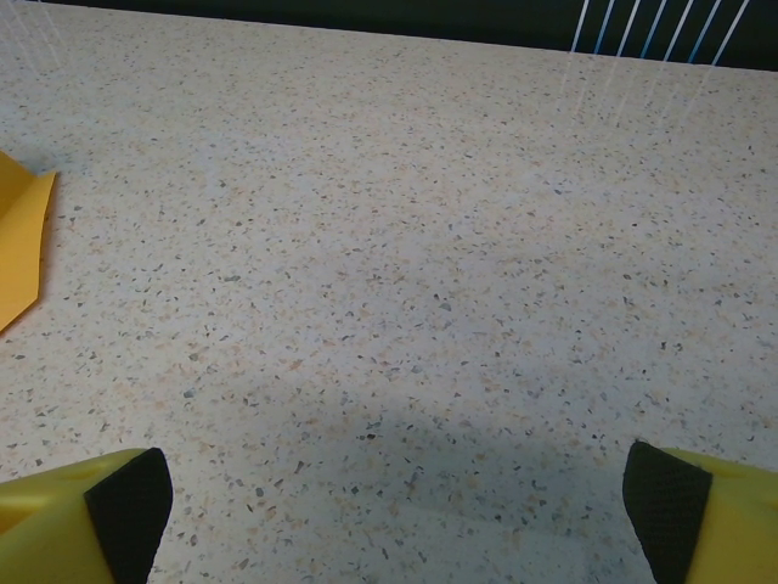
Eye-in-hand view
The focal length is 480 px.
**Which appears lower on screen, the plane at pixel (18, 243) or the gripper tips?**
the gripper tips

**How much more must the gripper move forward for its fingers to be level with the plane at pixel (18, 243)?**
15.4 cm

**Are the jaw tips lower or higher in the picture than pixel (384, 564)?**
higher

